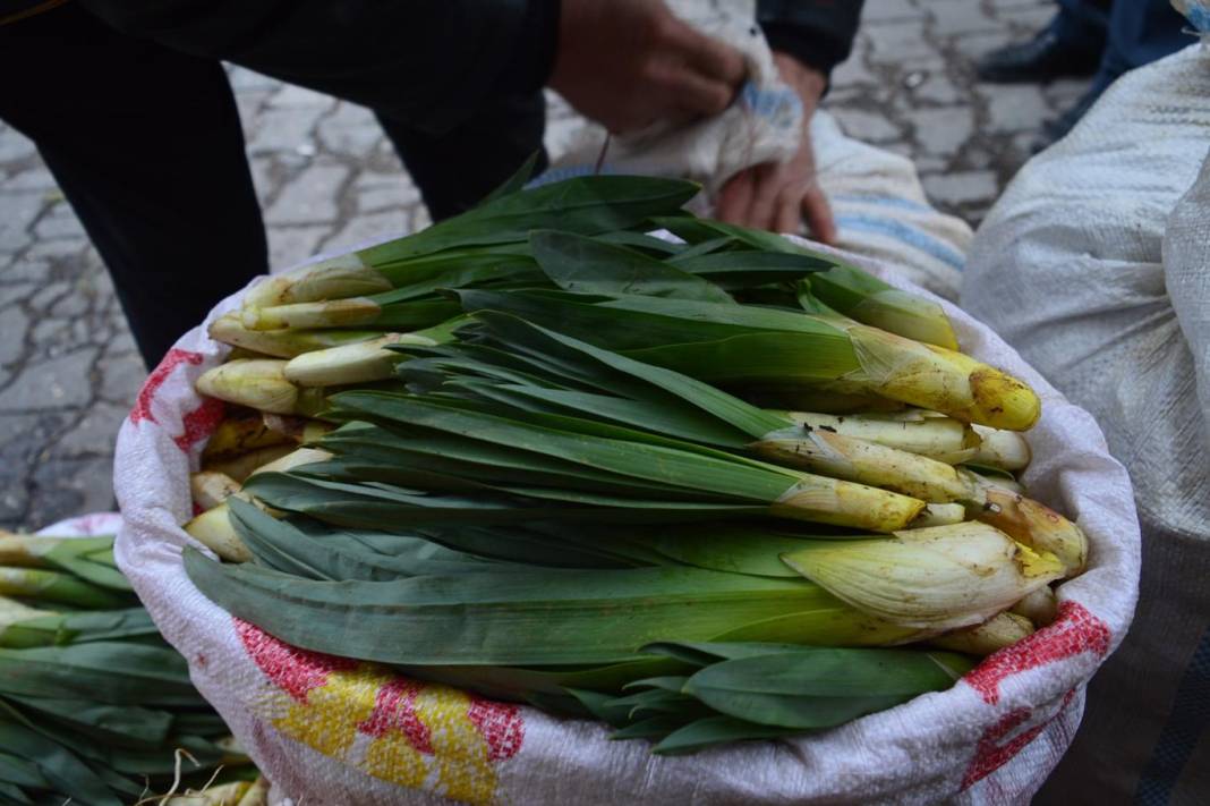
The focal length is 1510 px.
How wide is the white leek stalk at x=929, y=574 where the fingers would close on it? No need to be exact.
Roughly 5cm
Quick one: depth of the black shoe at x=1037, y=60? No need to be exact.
Roughly 200cm
